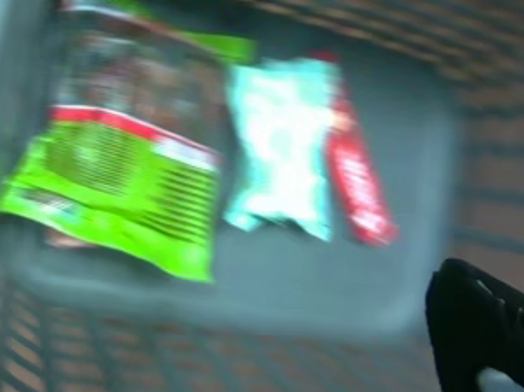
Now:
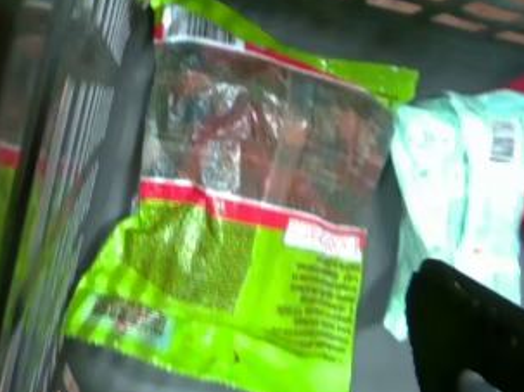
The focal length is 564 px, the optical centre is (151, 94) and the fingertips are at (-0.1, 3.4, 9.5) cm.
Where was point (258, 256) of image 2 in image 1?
[140, 160]
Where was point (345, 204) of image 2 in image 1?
[201, 129]
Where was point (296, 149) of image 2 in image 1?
[167, 89]
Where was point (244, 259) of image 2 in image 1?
[130, 162]
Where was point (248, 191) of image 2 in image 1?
[134, 114]
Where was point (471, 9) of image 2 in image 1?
out of view
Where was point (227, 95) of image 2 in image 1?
[119, 48]
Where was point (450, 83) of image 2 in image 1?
[272, 53]
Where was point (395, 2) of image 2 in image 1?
out of view
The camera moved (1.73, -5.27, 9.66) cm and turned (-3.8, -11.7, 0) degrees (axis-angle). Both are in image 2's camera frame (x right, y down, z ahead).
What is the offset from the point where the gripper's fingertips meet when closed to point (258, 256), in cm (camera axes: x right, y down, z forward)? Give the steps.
Same point in image 1: (140, 160)
Lens distortion: small
Without the rotation = (140, 160) rotated by (3.8, 11.7, 0) degrees = (256, 123)
Parallax in y = 123 − 256 = -133 px
Pixels from centre = 123 − 94 = 29 px
Depth = (focal length × move down − pixels from centre × move ahead) / parallax = (564 × (-5.27) − 29 × 9.66) / (-133) = (-2972.28 − 280.14) / (-133) = -3252.42 / (-133) = 24.5 cm
Right of the camera = (x − centre x) × depth / focal length = (258 − 151) × 24.5 / 564 = 4.6 cm
Down from the camera = (y − centre y) × depth / focal length = (256 − 94) × 24.5 / 564 = 7.0 cm
Offset = (right, down, depth) − fingertips = (4.6, 7.0, 24.5) − (-0.1, 3.4, 9.5) = (4.7, 3.6, 15.0) cm
Between the fingers? no
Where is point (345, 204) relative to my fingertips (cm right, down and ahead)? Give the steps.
Same point in image 1: (201, 129)
Lens distortion: small
Without the rotation = (201, 129) rotated by (3.8, 11.7, 0) degrees = (321, 92)
Parallax in y = 92 − 204 = -112 px
Pixels from centre = 92 − 94 = -2 px
Depth = (focal length × move down − pixels from centre × move ahead) / parallax = (564 × (-5.27) − (-2) × 9.66) / (-112) = (-2972.28 − (-19.32)) / (-112) = -2952.96 / (-112) = 26.4 cm
Right of the camera = (x − centre x) × depth / focal length = (345 − 151) × 26.4 / 564 = 9.1 cm
Down from the camera = (y − centre y) × depth / focal length = (204 − 94) × 26.4 / 564 = 5.1 cm
Offset = (right, down, depth) − fingertips = (9.1, 5.1, 26.4) − (-0.1, 3.4, 9.5) = (9.2, 1.7, 16.9) cm
Between the fingers? no
